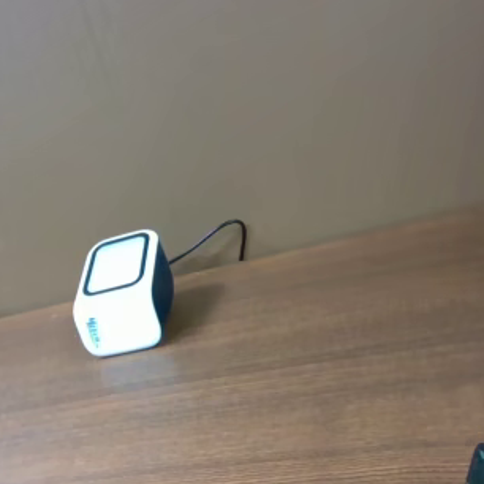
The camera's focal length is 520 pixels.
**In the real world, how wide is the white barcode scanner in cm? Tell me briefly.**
Approximately 10.6 cm.

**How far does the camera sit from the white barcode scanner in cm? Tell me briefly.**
Somewhere near 52.1 cm.

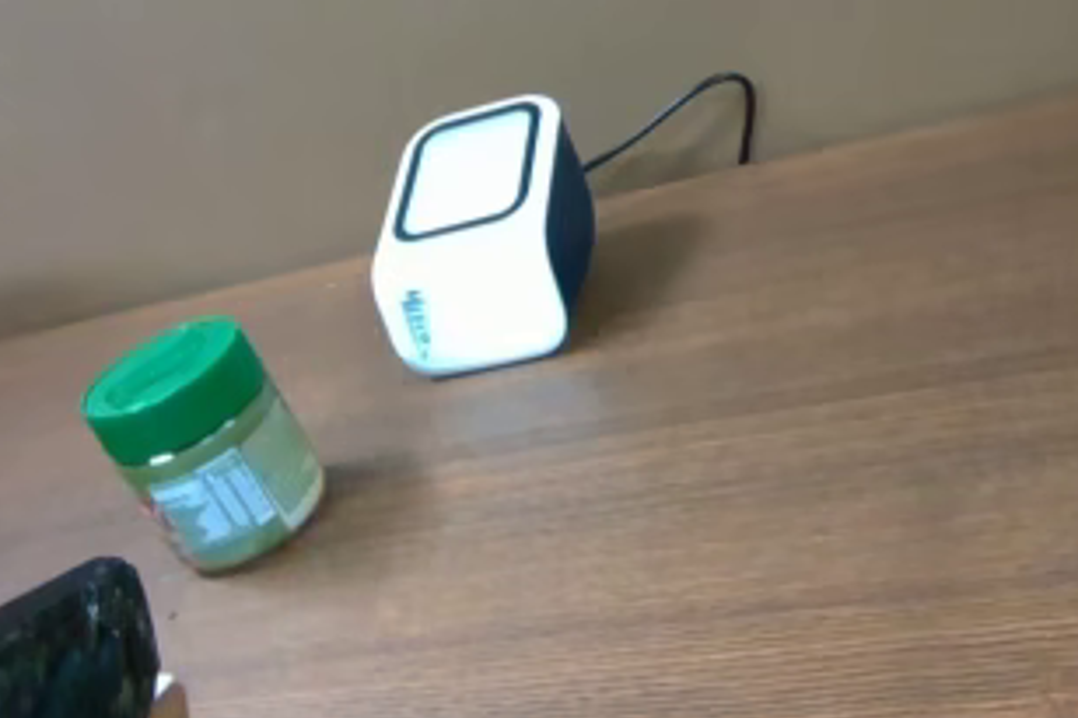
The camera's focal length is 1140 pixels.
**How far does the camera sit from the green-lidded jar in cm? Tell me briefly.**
Somewhere near 42.8 cm.

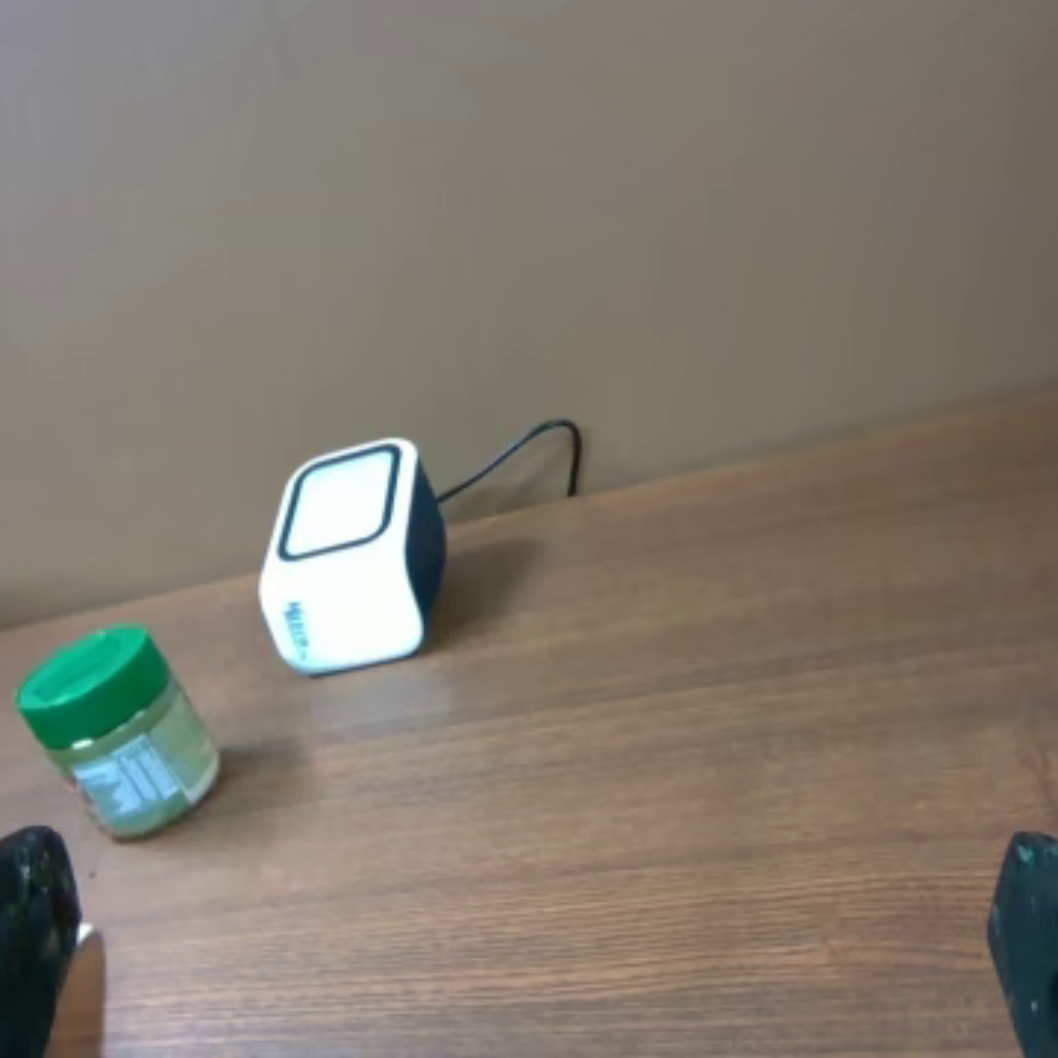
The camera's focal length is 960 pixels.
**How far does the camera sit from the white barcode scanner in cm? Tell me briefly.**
Somewhere near 52.3 cm.

